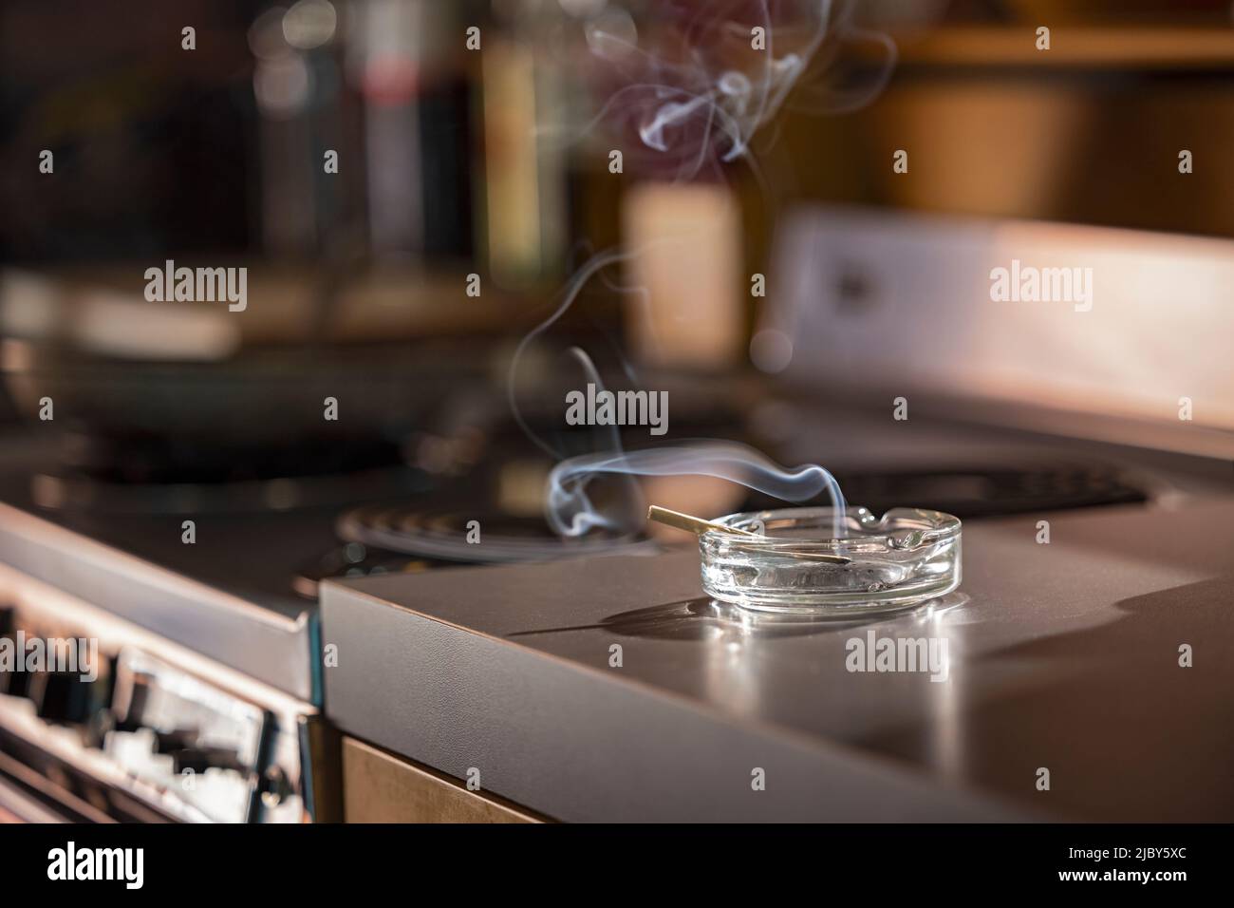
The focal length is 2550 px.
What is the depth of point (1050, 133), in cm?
176.9
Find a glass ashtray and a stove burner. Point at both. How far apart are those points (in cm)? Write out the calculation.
Glass ashtray: at (832, 559), depth ≈ 99.8 cm
Stove burner: at (485, 528), depth ≈ 130.4 cm
Offset in the image plane ≈ 15.1 cm
Depth offset = 130.4 − 99.8 = 30.6 cm
Straight-line distance = √(offset in the image plane² + depth offset²) = √(15.1² + 30.6²) = 34.1 cm
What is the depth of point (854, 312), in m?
1.810
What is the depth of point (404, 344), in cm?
162.0
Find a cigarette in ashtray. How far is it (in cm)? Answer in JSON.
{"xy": [716, 526], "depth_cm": 104.1}
